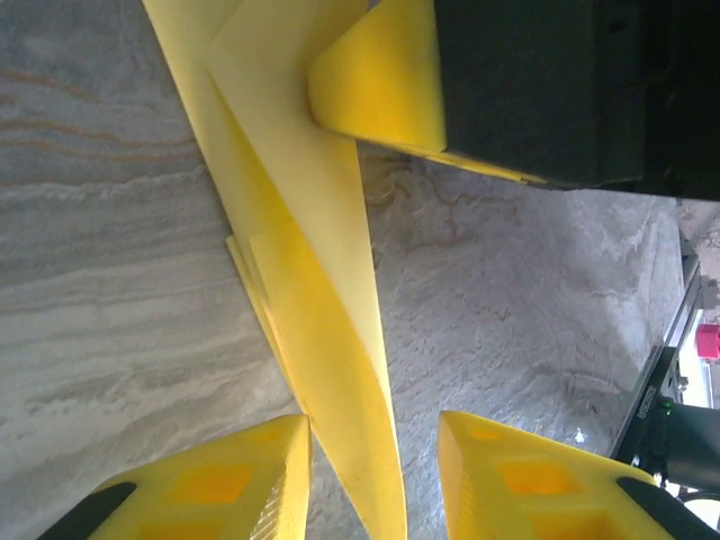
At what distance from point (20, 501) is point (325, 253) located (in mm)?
80

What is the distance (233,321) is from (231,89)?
54mm

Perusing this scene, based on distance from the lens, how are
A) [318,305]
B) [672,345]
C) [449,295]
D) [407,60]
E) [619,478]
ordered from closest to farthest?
[619,478] → [407,60] → [318,305] → [449,295] → [672,345]

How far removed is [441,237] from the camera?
162 millimetres

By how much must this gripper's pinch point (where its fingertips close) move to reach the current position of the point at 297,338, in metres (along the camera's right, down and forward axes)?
(-0.019, -0.018, 0.021)

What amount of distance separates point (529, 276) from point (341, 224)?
0.408ft

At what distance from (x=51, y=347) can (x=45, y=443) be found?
17 mm

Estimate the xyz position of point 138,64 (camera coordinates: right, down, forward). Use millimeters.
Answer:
(-46, -42, 89)

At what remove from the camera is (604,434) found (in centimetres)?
29.1

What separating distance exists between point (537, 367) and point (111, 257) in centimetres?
19.6

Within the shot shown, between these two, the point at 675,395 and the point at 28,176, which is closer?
the point at 28,176

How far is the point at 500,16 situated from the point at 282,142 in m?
0.06

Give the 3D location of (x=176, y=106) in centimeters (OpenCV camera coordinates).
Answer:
(-4.1, -3.5, 9.4)

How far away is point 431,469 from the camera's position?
0.16 meters

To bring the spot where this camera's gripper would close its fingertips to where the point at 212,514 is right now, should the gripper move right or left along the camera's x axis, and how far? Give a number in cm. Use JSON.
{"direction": "left", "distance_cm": 2.2}

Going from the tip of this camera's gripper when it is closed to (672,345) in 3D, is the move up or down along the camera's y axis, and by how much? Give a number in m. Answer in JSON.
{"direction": "down", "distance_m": 0.042}

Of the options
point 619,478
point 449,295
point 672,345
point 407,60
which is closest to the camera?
point 619,478

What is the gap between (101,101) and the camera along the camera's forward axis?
8.4 centimetres

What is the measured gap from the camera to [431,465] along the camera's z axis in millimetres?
156

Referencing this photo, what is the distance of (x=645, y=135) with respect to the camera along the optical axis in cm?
9.5

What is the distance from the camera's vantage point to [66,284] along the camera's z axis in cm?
8.0

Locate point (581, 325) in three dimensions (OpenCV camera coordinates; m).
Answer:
(0.129, 0.033, 0.262)

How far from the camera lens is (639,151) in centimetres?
9.6

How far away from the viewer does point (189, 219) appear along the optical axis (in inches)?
3.78

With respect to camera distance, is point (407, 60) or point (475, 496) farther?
point (407, 60)

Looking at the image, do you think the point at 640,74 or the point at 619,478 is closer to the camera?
the point at 619,478

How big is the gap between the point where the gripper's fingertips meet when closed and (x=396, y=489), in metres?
0.05
